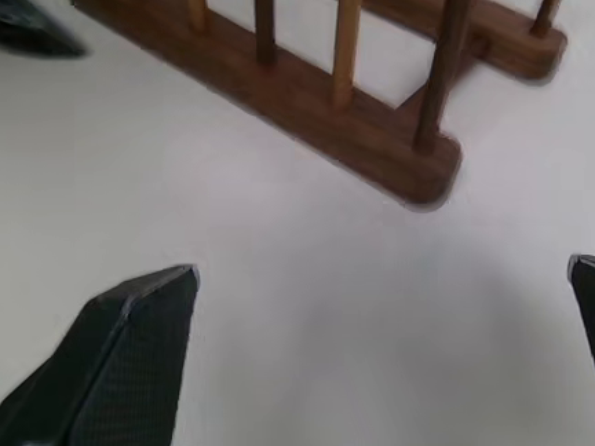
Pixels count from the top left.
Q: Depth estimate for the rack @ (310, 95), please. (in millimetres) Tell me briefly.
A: The rack @ (310, 95) is at a depth of 216 mm.
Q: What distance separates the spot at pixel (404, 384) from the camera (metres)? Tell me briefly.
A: The distance from the camera to the spot at pixel (404, 384) is 0.152 m.
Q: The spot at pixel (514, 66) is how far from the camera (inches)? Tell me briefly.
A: In this image, the depth of the spot at pixel (514, 66) is roughly 10.0 in.
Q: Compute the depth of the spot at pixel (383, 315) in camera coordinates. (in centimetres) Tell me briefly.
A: Looking through the camera, the spot at pixel (383, 315) is about 16.8 cm away.
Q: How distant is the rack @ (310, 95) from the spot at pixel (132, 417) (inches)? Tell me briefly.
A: The straight-line distance between the spot at pixel (132, 417) and the rack @ (310, 95) is 6.5 in.
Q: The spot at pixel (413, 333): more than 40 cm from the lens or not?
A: nope
